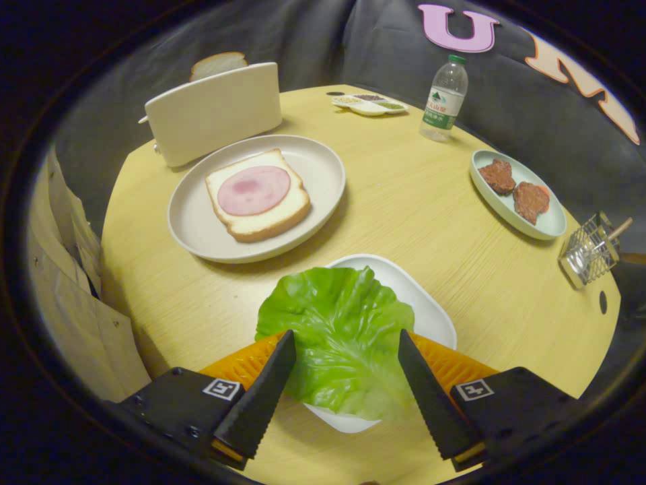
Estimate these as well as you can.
Is the large green lettuce leaf at (340, 337) less than 100 mm from the camera? Return a boolean. Answer: False
Is the white tray at (421, 296) less than 200 mm from the camera? Return a boolean. Answer: True
Is the cream toaster at (212, 111) less than 600 mm from the camera? Return a boolean. Answer: True
Is the round wooden table at (431, 223) less than 400 mm from the camera? Return a boolean. Answer: True
Is the small divided condiment dish at (369, 104) less than 800 mm from the camera? Return a boolean. Answer: True
Is the pale round plate at (188, 223) less than 300 mm from the camera? Return a boolean. Answer: True
Let me know the depth of the oval light-blue dish at (512, 215). Reply in plain English. Answer: The oval light-blue dish at (512, 215) has a depth from the camera of 204 mm.
Find the depth of the spot at (246, 162). Reply in plain English. Answer: Along the camera's viewing axis, the spot at (246, 162) is 251 mm out.
